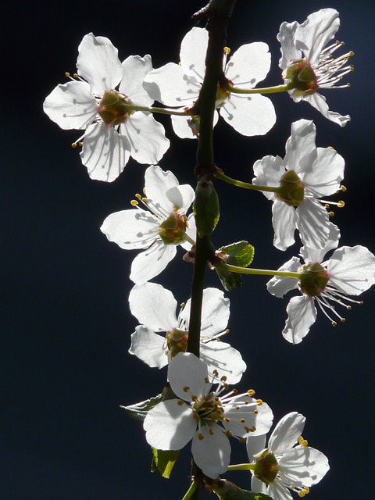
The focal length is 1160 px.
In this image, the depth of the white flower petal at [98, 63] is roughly 7 in.
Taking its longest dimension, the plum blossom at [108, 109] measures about 1 in.
